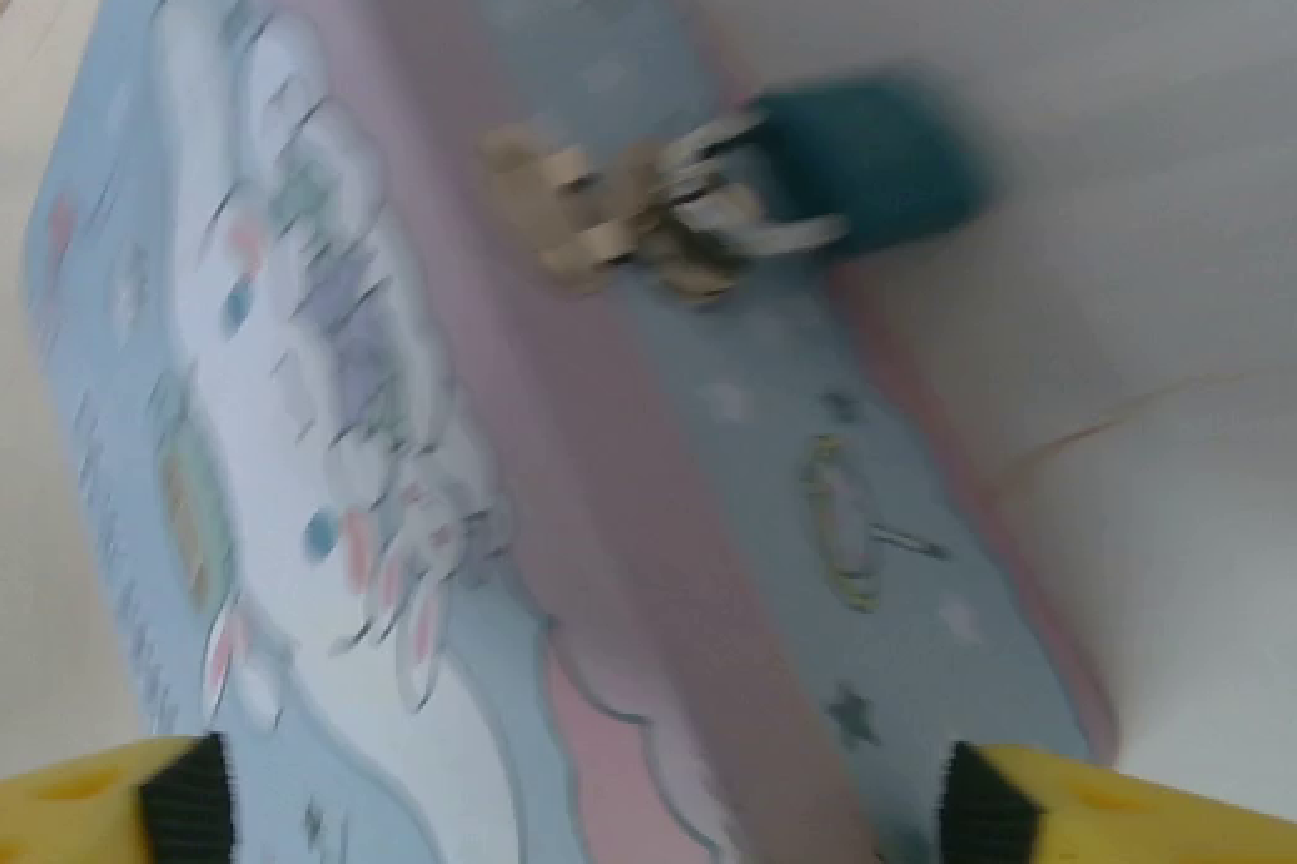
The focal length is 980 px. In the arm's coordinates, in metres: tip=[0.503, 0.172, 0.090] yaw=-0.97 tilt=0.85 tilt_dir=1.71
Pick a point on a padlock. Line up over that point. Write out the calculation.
Padlock: pixel (860, 164)
Going straight down, the gripper lands at: (588, 785)
Offset right in the image ≈ -0.006 m, after correcting for the viewing angle (in raw pixels, the point is right of the landing spot)
Offset up in the image ≈ 0.064 m
Image right, in the arm's axes = (cos(yaw), sin(yaw)) = (cos(-0.97), sin(-0.97)) = (0.565, -0.825)
Image up, in the arm's axes = (-sin(yaw), cos(yaw)) = (0.825, 0.565)
Move = offset right × image right + offset up × image up = -0.006 × (0.565, -0.825) + 0.064 × (0.825, 0.565) = (0.049, 0.041) m
New position = tip + move = (0.503, 0.172) + (0.049, 0.041) = (0.552, 0.213) m
Length of the move = √(0.049² + 0.041²) = 0.064 m
Lined up before the move (within 0.02 m)? 0.064 ≥ 0.02, so no
